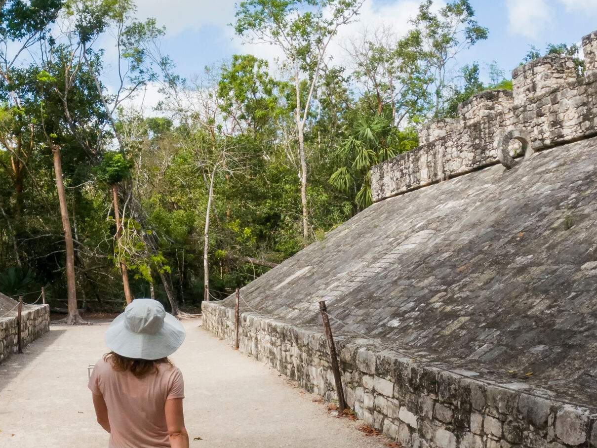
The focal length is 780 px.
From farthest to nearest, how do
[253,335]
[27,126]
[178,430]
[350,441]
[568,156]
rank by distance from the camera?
[27,126] → [253,335] → [568,156] → [350,441] → [178,430]

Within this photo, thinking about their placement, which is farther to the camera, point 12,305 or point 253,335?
point 12,305

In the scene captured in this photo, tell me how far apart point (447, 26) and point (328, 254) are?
26.8 metres

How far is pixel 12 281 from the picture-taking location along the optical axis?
3055 centimetres

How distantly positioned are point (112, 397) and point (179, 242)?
1280 inches

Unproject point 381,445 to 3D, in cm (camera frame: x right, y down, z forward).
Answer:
(77, 214, 772)

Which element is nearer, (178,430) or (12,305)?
(178,430)

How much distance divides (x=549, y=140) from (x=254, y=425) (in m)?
6.91

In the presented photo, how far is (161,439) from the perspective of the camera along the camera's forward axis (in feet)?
11.6

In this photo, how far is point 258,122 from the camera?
36.1 m

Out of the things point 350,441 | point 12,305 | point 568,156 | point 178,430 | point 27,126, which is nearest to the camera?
point 178,430

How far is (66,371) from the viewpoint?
532 inches

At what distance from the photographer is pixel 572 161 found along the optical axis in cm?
1147

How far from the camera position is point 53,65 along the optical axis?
1380 inches

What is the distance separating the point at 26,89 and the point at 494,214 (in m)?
28.9

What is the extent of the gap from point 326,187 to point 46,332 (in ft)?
51.6

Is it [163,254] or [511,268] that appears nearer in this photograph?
[511,268]

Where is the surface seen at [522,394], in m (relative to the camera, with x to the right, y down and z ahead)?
(1.43, 1.14, 5.50)

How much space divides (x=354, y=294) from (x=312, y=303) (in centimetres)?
158

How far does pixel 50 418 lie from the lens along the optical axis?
29.7ft

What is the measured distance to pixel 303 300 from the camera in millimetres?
14669

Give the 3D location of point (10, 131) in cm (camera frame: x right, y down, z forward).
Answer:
(-1264, -416, 3308)

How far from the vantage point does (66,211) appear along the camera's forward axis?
1089 inches
